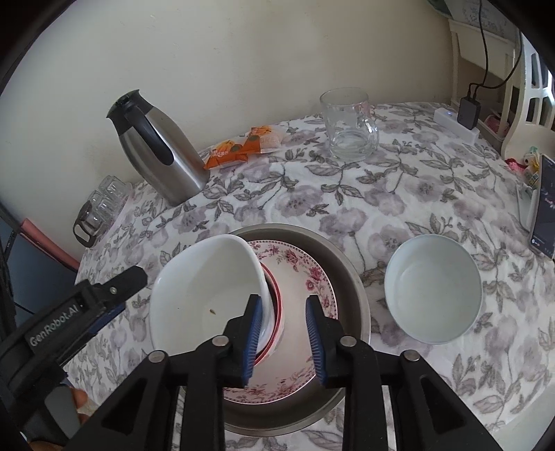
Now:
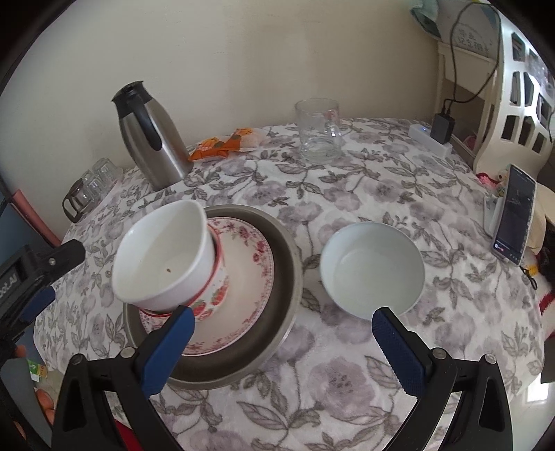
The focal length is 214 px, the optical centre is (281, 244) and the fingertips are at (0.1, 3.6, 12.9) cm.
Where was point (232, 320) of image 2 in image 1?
[295, 358]
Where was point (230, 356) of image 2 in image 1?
[300, 398]
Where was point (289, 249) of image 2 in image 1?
[350, 277]
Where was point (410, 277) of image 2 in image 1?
[468, 290]
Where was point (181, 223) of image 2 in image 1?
[224, 259]
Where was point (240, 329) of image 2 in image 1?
[306, 368]
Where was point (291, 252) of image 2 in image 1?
[354, 280]
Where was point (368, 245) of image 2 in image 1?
[425, 258]
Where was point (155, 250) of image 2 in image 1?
[196, 290]
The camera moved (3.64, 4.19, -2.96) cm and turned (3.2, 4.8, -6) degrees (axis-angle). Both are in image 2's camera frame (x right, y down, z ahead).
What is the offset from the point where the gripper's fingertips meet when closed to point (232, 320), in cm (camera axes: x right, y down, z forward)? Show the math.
Same point in image 1: (295, 358)
Lens distortion: too large to triangulate
Estimated depth ≈ 21.2 cm
Right of the camera ≈ -5.1 cm
Down from the camera ≈ 7.9 cm
Offset = (right, down, depth) - fingertips = (-5.1, 7.9, 21.2) - (0.1, 3.6, 12.9) = (-5.2, 4.3, 8.3) cm
Between the fingers? no
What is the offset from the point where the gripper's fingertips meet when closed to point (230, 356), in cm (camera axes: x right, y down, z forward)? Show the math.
Same point in image 1: (300, 398)
Lens distortion: too large to triangulate
Estimated depth ≈ 17.3 cm
Right of the camera ≈ -4.7 cm
Down from the camera ≈ 10.2 cm
Offset = (right, down, depth) - fingertips = (-4.7, 10.2, 17.3) - (0.1, 3.6, 12.9) = (-4.8, 6.6, 4.4) cm
Between the fingers? no
